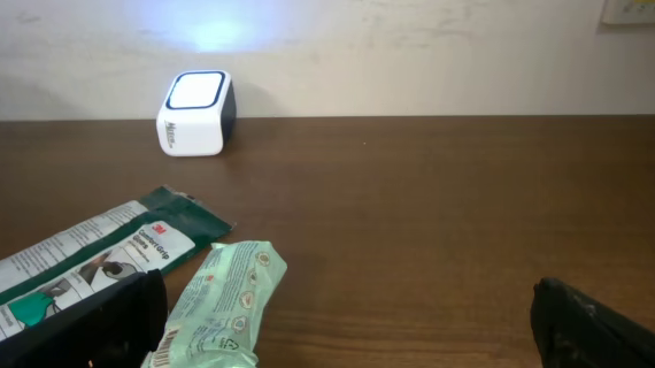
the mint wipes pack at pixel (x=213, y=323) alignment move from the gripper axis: Left: 84 millimeters, down: 129 millimeters
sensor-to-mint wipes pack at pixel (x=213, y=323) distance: 245 millimeters
